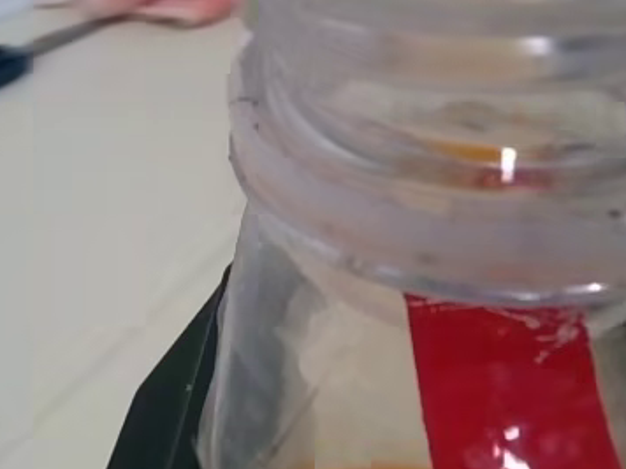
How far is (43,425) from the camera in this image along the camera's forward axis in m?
0.26

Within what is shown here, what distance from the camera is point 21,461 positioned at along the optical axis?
0.25 meters

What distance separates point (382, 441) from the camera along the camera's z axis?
5.8cm

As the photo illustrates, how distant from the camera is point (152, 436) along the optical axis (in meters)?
0.07

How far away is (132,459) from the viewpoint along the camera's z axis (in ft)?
0.22

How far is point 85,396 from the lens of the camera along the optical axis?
0.27m
